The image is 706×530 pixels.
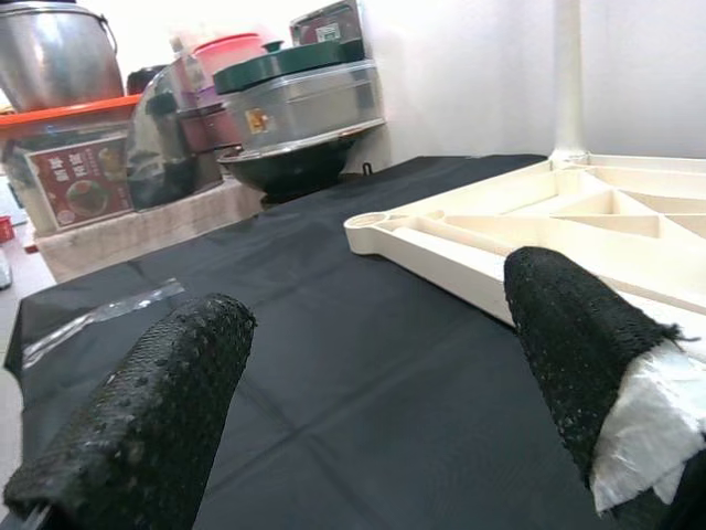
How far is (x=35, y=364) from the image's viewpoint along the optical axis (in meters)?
0.420

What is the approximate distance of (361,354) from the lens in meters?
0.331

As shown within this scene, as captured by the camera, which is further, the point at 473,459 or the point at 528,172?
the point at 528,172

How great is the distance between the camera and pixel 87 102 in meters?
1.112

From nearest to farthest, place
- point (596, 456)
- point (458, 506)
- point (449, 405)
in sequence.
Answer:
point (596, 456)
point (458, 506)
point (449, 405)

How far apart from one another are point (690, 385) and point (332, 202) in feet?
2.373

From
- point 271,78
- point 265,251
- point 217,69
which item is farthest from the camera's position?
point 217,69

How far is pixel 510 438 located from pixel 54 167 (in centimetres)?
118.2

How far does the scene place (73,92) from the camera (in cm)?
109.3

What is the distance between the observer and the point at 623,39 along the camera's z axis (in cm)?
65.1

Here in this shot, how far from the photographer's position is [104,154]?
1.104 meters

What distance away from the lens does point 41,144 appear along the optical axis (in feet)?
3.397

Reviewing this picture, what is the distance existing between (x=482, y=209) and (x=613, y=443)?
0.530 metres

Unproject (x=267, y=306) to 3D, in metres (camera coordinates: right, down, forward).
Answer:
(-0.087, 0.045, 0.439)

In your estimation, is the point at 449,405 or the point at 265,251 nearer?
the point at 449,405

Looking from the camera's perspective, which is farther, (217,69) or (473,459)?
(217,69)

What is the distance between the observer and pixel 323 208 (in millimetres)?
745

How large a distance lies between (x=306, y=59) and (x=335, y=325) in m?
0.743

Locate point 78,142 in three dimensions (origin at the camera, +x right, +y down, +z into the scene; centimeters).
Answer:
(-66.4, -28.0, 107.3)

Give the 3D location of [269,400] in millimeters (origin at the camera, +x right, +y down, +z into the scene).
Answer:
(-58, 93, 300)

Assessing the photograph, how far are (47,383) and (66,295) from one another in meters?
0.260

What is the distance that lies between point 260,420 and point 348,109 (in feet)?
2.832

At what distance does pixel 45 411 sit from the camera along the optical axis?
1.118 ft
